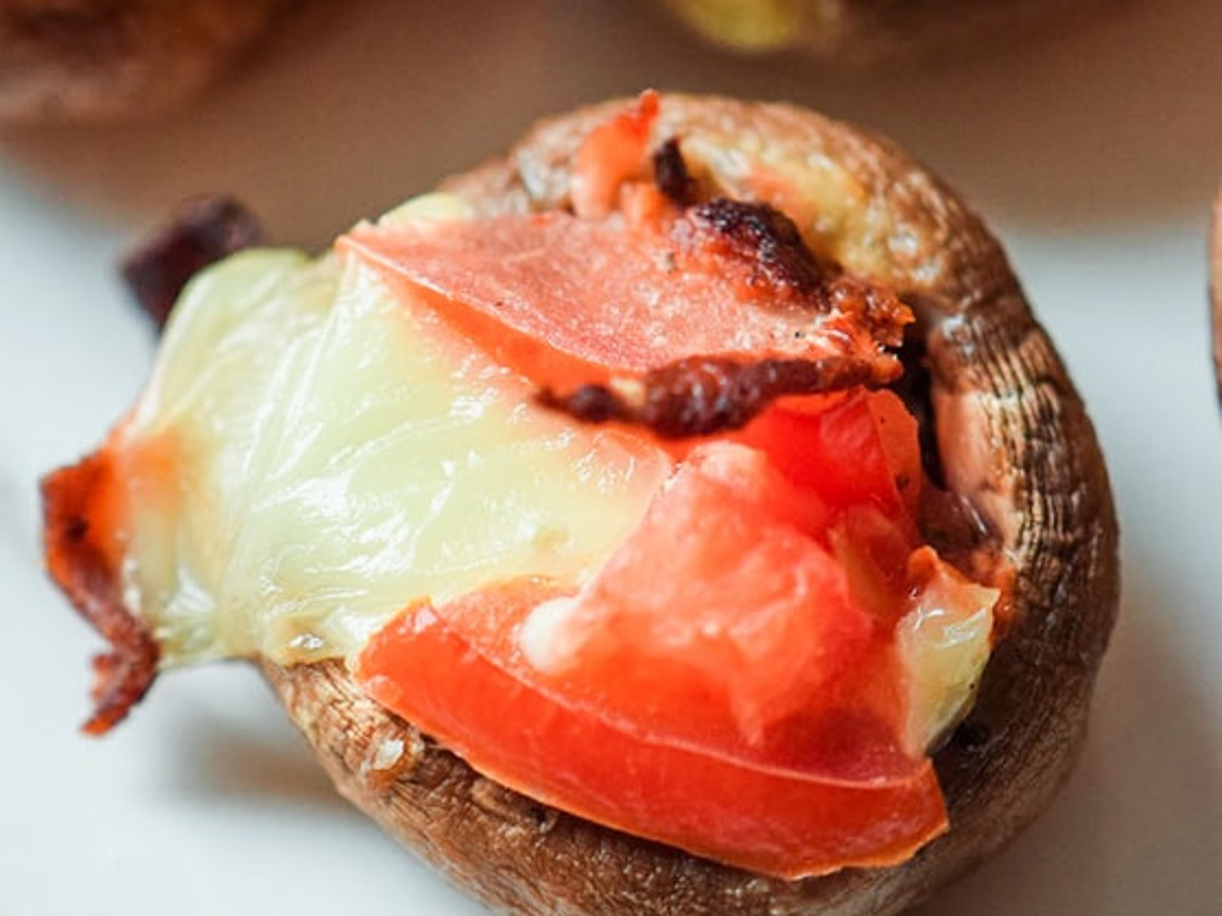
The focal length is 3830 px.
What's your best estimate of how long the diced tomato at pixel [652, 748] is? In mm, please. 31 millimetres.
wondering how long the browned bacon bit at pixel [715, 394] is
In mm, please. 18 millimetres.
